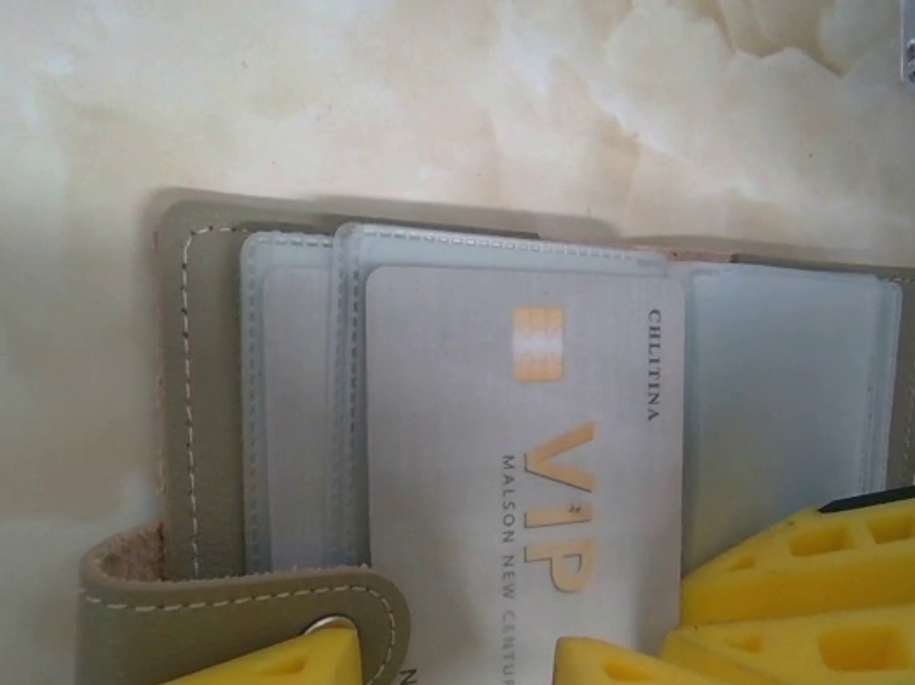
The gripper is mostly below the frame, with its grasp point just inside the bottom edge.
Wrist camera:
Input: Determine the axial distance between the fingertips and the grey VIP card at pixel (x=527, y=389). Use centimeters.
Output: The grey VIP card: 2.7cm.
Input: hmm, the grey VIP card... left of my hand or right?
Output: Hmm, right.
